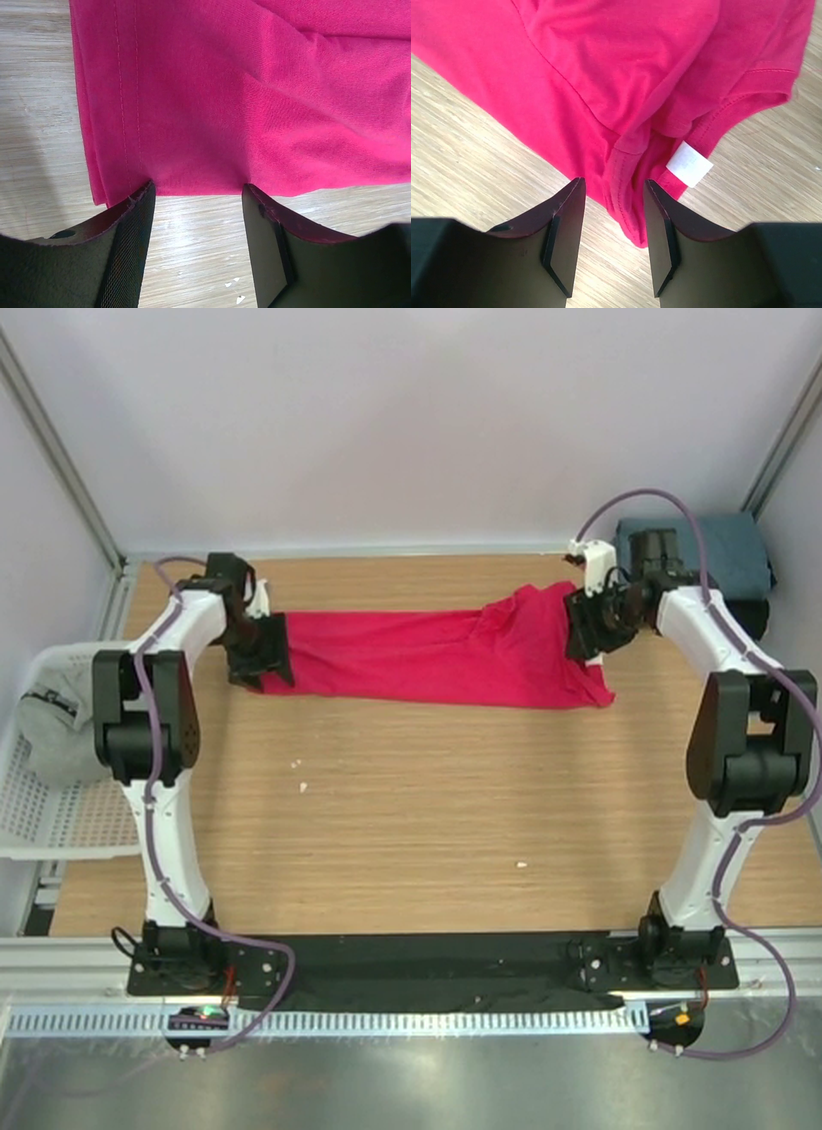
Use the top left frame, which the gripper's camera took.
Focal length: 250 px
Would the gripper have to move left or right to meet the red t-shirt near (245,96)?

Right.

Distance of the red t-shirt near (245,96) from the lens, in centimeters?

It's 13.0 cm away.

